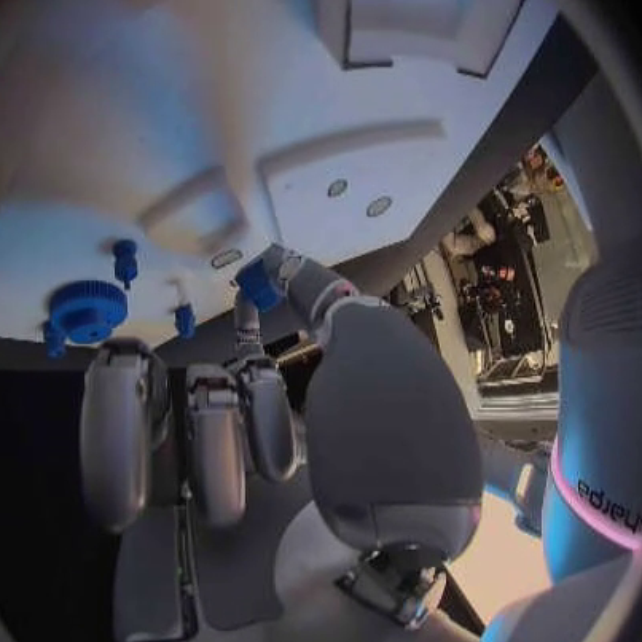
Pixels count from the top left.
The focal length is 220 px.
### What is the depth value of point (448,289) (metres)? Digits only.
2.295

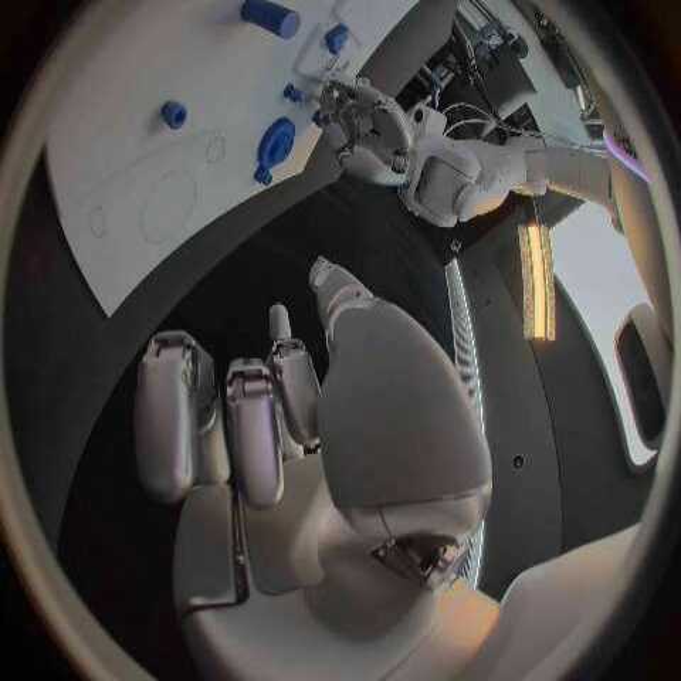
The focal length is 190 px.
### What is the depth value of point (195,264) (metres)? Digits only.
0.241

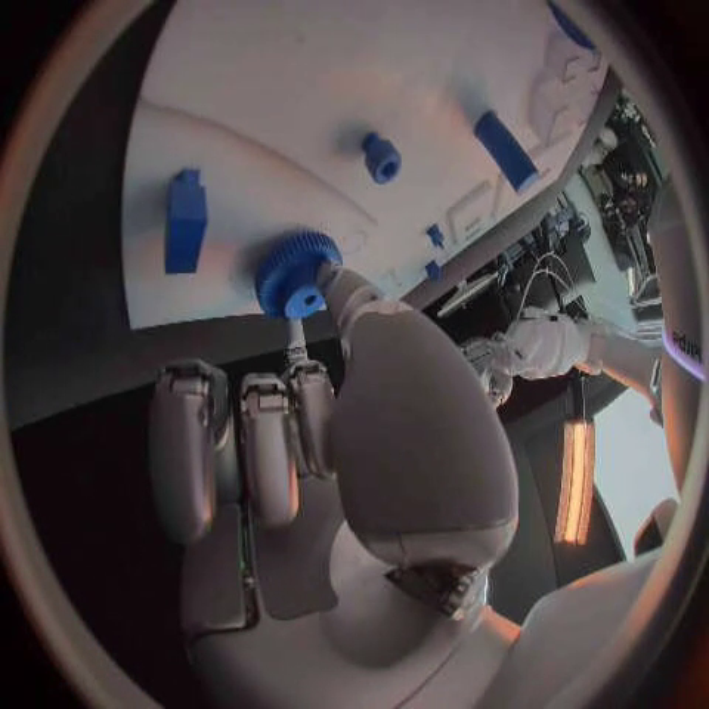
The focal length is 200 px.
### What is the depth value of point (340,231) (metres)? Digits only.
0.130

